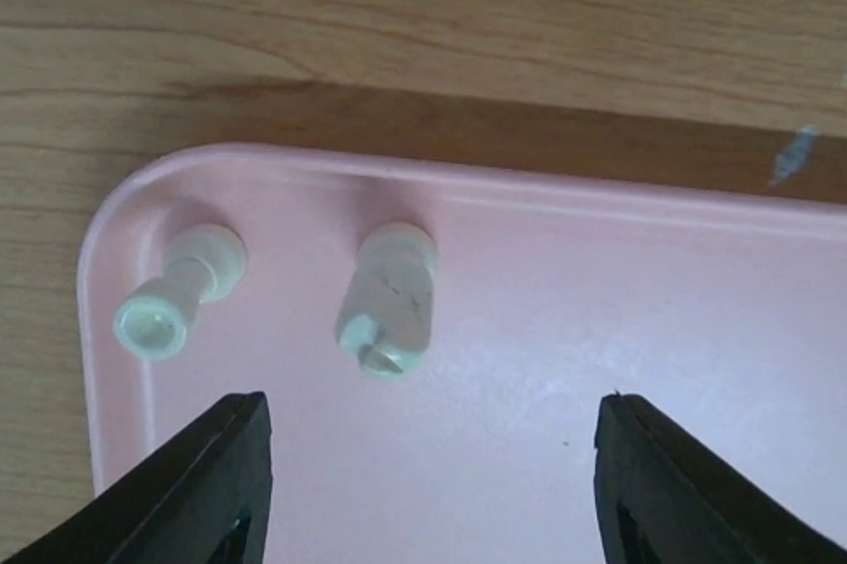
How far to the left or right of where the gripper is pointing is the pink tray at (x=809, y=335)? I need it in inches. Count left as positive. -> -3.3
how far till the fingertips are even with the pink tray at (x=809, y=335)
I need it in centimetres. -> 5.0
